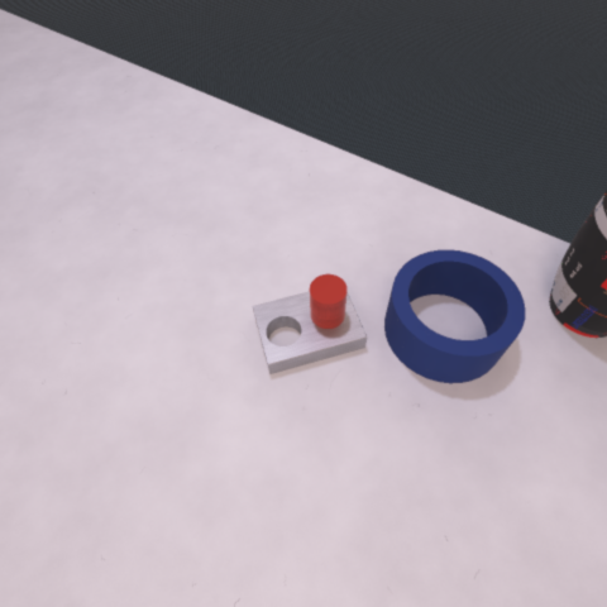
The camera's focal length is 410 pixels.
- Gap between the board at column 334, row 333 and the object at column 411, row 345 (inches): 0.8 inches
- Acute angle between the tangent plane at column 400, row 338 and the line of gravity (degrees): 0 deg
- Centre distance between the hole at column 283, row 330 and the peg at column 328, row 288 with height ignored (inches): 1.6 inches
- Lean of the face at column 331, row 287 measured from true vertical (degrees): 90 deg
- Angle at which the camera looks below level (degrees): 55 deg
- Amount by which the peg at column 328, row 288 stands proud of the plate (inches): 1.4 inches
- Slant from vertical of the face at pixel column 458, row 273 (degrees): 0 deg
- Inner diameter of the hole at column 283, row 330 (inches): 1.2 inches
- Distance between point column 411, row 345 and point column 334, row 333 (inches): 2.5 inches
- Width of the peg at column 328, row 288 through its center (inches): 1.2 inches
